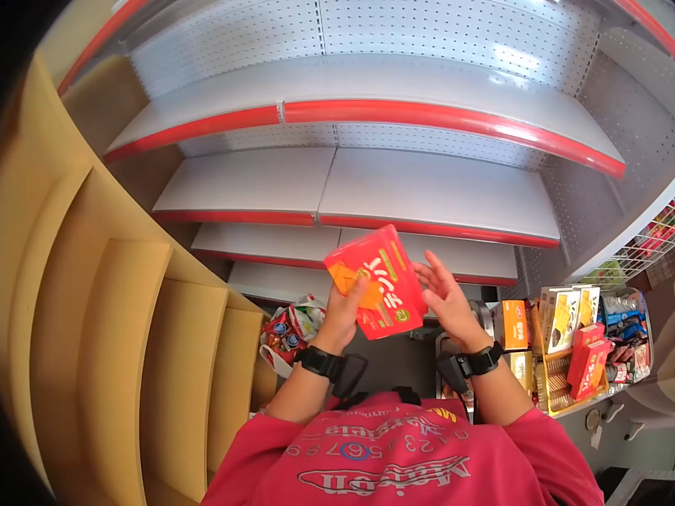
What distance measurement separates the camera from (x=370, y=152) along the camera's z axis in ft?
2.592

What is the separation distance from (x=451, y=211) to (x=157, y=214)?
3.289 ft

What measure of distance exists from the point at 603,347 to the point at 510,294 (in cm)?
75.3

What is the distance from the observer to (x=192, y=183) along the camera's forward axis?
869 mm

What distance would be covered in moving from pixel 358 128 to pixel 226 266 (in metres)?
1.038

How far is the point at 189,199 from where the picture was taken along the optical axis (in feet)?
2.709

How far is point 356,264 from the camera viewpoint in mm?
342

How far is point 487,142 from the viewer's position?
2.110ft

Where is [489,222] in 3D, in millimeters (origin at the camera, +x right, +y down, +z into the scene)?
(390, -83, 584)

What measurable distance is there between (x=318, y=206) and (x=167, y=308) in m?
0.560

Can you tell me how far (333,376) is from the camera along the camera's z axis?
35.2 centimetres

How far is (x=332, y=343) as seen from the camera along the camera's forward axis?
360mm

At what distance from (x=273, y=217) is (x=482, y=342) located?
23.63 inches

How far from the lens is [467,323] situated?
0.310 meters

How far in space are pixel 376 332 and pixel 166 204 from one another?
2.936ft

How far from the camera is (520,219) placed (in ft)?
1.852

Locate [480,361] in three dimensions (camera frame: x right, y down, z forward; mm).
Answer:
(196, 153, 298)

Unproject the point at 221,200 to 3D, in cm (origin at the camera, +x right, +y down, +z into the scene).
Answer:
(-38.1, -16.9, 77.5)
